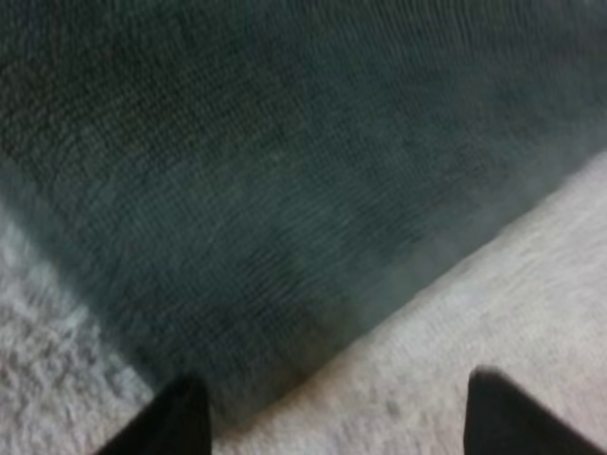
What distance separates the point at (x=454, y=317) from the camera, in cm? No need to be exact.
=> Approx. 15 cm.
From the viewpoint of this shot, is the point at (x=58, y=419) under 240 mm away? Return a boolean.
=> True
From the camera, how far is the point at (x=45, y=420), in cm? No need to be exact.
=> Approx. 11 cm.
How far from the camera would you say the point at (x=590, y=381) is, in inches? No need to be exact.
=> Approx. 7 in.
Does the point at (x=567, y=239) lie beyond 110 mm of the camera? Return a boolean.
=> True
